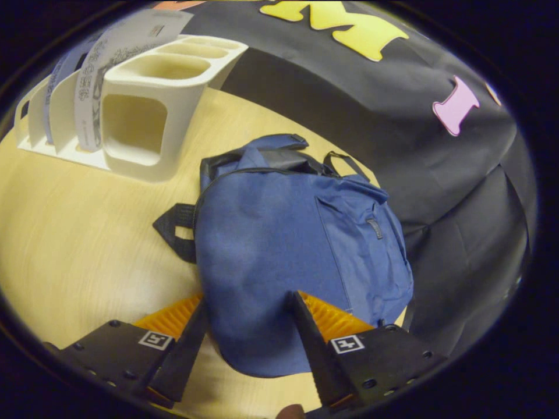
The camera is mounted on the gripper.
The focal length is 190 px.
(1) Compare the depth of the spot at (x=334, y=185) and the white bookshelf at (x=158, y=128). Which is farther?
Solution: the spot at (x=334, y=185)
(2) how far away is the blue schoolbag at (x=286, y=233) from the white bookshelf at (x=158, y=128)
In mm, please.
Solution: approx. 186 millimeters
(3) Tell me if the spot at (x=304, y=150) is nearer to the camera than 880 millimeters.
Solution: yes
